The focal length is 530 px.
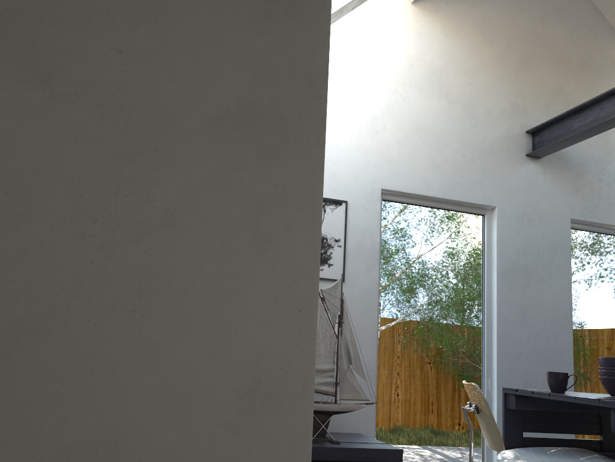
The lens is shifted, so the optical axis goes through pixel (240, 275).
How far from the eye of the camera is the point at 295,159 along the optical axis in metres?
1.73

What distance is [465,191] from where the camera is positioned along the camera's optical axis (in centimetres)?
400

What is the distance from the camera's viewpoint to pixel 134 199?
1581mm

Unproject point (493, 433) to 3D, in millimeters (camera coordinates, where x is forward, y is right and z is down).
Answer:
(2570, 1219, 769)

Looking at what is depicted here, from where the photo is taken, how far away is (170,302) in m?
1.57

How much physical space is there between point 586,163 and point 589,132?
2.49 ft

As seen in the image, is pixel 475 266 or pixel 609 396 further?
pixel 475 266

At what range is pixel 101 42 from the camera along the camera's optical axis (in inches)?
63.5

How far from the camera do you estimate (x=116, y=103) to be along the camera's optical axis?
160cm

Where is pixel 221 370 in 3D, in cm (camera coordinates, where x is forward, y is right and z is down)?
(159, -7, 28)

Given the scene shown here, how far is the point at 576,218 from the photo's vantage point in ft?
13.9

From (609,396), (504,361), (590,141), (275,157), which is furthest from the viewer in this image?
(590,141)

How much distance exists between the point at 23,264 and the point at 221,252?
22.6 inches

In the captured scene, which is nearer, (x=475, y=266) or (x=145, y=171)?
(x=145, y=171)

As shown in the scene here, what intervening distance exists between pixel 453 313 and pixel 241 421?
287 cm

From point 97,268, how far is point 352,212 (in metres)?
2.57

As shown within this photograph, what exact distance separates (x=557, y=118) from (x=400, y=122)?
1.17m

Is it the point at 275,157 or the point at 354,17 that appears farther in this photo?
the point at 354,17

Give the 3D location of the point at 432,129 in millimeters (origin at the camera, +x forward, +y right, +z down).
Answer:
(3996, 1453, -1111)

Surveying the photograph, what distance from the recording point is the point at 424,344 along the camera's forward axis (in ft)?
12.7

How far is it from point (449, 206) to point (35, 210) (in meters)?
3.35

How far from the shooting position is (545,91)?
431 cm

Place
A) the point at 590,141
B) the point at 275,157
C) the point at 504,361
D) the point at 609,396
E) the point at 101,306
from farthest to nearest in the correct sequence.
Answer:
the point at 590,141, the point at 504,361, the point at 609,396, the point at 275,157, the point at 101,306
